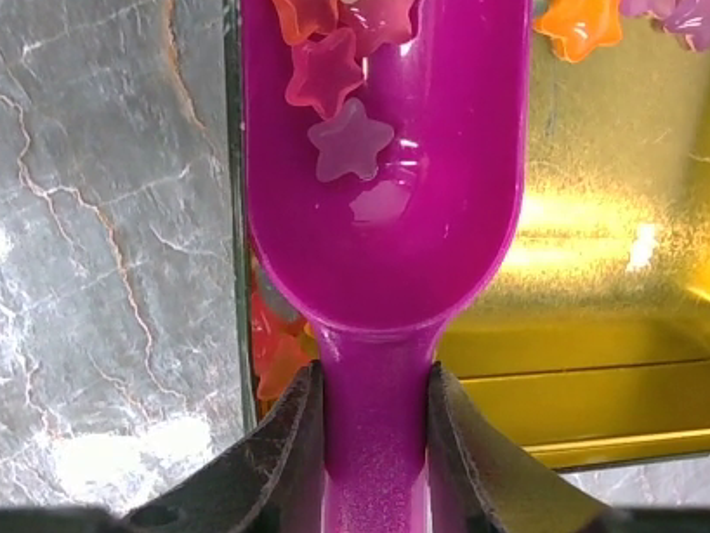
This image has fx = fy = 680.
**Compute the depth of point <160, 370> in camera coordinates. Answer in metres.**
roughly 0.198 m

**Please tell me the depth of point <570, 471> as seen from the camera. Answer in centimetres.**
roughly 18.2 cm

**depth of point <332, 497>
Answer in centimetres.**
roughly 13.1 cm

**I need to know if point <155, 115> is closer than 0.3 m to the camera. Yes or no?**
yes

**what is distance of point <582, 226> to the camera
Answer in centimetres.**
roughly 22.2 cm

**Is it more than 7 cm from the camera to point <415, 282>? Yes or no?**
yes

